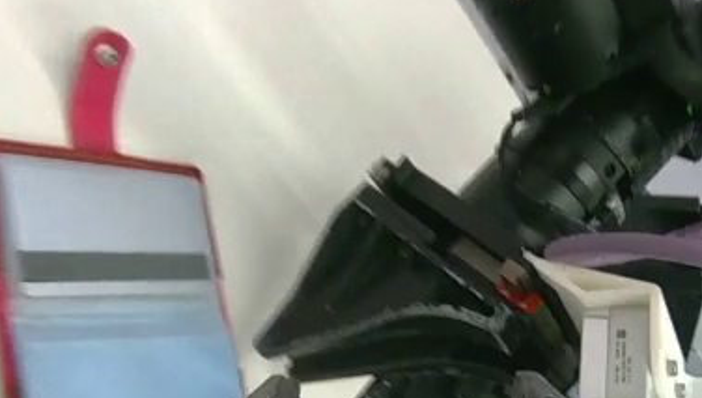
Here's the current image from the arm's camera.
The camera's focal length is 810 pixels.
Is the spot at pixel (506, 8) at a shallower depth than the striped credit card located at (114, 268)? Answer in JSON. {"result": true}
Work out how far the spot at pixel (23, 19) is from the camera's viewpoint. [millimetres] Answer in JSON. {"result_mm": 373}
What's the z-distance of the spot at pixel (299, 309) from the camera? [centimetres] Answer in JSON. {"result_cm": 34.4}
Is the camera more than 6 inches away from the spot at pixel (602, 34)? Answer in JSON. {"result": true}
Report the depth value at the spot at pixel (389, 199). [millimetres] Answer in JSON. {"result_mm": 333}
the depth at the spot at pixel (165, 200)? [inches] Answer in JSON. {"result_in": 15.0}
